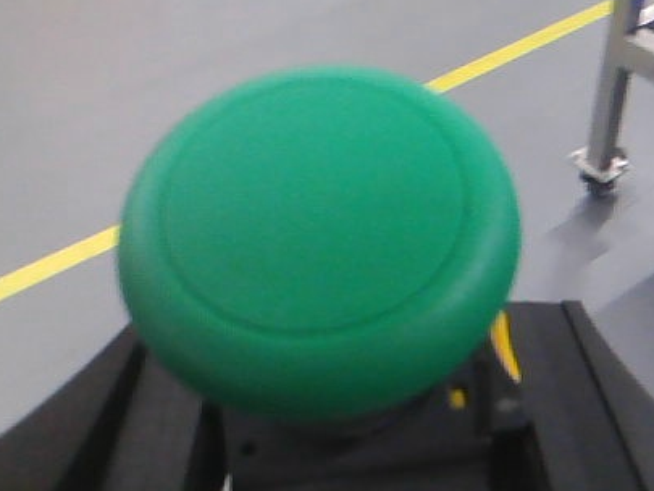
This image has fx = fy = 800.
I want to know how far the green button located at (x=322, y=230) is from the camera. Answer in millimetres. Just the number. 83
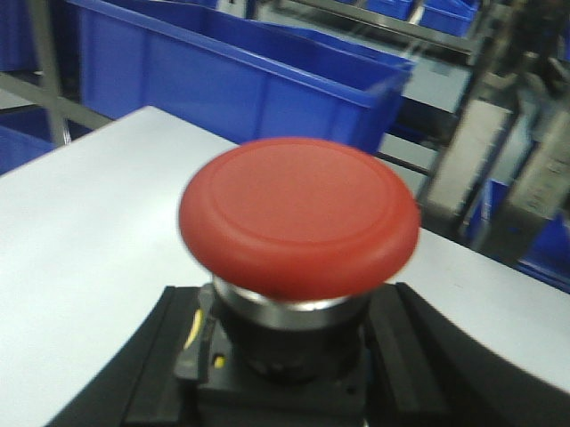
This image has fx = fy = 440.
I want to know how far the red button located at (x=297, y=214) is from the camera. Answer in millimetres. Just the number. 79
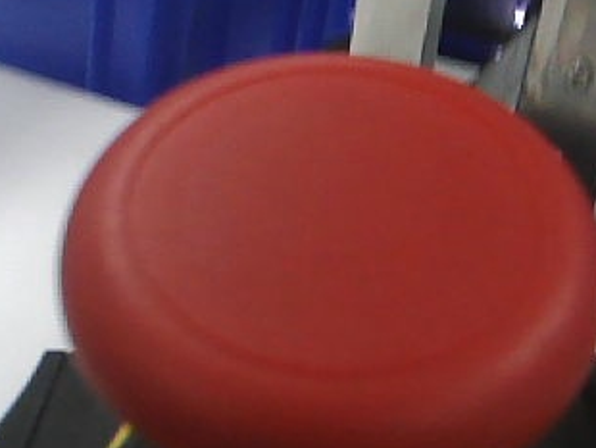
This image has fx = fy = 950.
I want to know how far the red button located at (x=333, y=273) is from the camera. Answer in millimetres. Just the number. 72
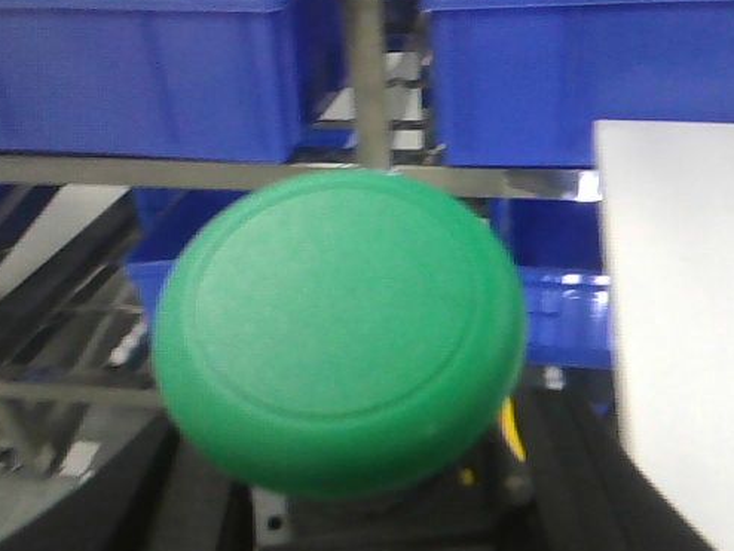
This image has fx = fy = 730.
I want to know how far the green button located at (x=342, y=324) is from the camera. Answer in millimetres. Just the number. 83
